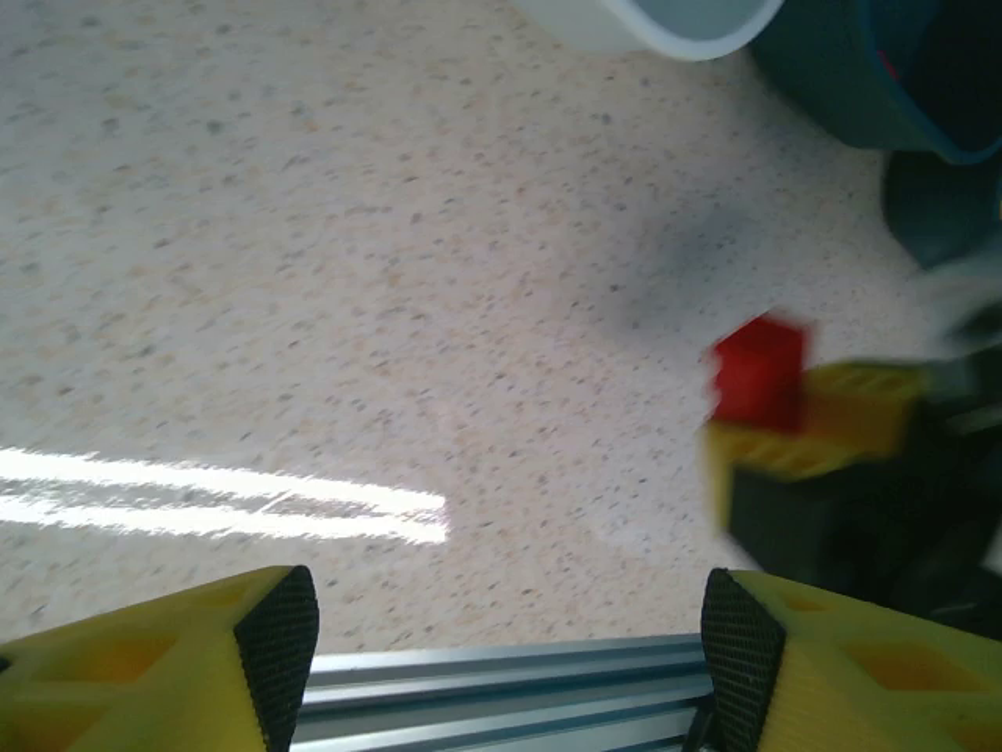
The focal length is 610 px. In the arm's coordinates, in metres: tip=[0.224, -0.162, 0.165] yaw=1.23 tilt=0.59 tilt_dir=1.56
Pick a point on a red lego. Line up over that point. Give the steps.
Red lego: at (760, 361)
Where the gripper would land: (282, 366)
Gap right in the picture ≈ 0.140 m
Gap up in the picture ≈ 0.003 m
Picture right, in the arm's axes = (cos(yaw), sin(yaw)) = (cos(1.23), sin(1.23)) = (0.334, 0.942)
Picture up, in the arm's axes = (-sin(yaw), cos(yaw)) = (-0.942, 0.334)
Move = gap right × picture right + gap up × picture up = 0.140 × (0.334, 0.942) + 0.003 × (-0.942, 0.334) = (0.044, 0.133) m
Target = tip + move = (0.224, -0.162) + (0.044, 0.133) = (0.268, -0.029) m
Distance to move = √(0.044² + 0.133²) = 0.140 m
Lined up to begin with (within 0.02 m)? 0.140 ≥ 0.02, so no
